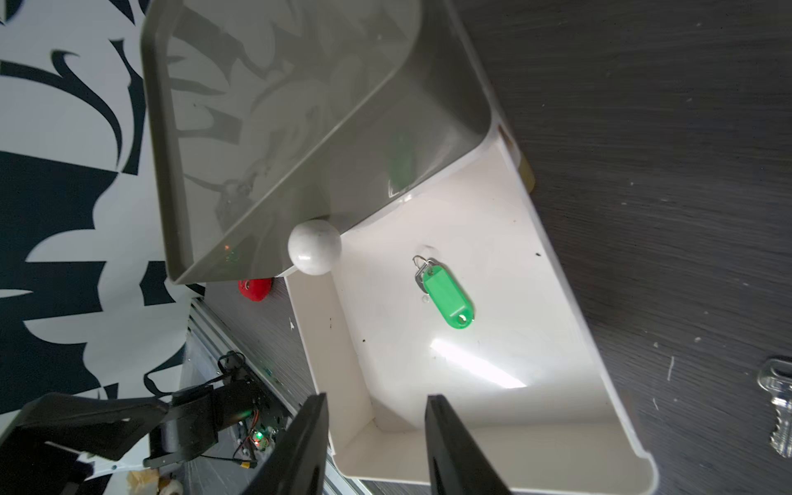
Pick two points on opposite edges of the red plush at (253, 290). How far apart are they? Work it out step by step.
Real size ≈ 5.3 cm
Opposite edges: (240, 291), (271, 289)
Apparent size = √((271 − 240)² + (291 − 289)²) = 31 px
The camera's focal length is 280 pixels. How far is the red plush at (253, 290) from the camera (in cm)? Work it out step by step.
Depth = focal length × real size / apparent size = 280 × 5.3 / 31 = 47.9 cm
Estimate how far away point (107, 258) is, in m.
0.537
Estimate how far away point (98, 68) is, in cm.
46.5
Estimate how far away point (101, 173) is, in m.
0.500
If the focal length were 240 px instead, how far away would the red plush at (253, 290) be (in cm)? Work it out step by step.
Depth = focal length × real size / apparent size = 240 × 5.3 / 31 = 41.0 cm
